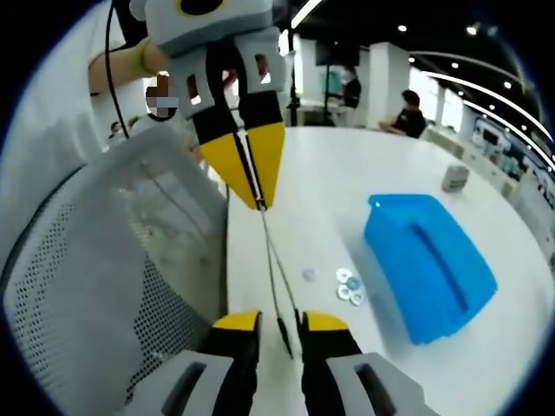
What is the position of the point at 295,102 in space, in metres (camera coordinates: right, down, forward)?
(0.078, -0.602, 0.781)

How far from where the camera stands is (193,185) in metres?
0.233

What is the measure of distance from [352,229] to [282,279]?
11.6 centimetres

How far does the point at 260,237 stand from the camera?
0.222m

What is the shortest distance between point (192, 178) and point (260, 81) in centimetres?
18.8

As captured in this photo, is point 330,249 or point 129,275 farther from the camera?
point 330,249

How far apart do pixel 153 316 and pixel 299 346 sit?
13.2 cm

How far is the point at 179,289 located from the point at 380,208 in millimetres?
227

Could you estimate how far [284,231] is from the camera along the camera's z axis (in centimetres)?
22.8

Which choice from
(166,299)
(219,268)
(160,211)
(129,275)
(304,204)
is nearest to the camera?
(129,275)

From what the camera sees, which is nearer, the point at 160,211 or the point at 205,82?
the point at 205,82

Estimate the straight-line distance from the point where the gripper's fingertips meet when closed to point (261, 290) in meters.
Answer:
0.048

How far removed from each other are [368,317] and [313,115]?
104.62 inches

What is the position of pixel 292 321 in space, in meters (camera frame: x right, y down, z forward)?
(0.011, 0.086, 0.144)

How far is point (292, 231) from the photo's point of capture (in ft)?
0.746

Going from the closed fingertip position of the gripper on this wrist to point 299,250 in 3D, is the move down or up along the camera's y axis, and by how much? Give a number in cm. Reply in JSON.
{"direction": "up", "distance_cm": 3.1}

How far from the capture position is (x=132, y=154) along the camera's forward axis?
0.144 metres

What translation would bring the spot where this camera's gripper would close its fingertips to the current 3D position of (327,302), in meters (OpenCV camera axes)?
(0.040, 0.013, 0.030)

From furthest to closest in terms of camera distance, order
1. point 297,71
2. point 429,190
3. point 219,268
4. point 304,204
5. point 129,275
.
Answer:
point 297,71 > point 429,190 > point 304,204 > point 219,268 > point 129,275

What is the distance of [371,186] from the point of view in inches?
12.35

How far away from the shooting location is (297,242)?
215 millimetres

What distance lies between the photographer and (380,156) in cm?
45.1

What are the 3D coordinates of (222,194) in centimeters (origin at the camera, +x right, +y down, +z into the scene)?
(-9.2, -4.5, 28.2)

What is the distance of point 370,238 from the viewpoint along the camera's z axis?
201 millimetres

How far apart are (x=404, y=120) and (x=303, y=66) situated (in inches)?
115.71

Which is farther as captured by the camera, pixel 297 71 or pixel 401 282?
pixel 297 71

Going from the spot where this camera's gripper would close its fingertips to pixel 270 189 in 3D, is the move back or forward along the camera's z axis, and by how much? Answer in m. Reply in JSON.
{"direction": "back", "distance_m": 0.026}
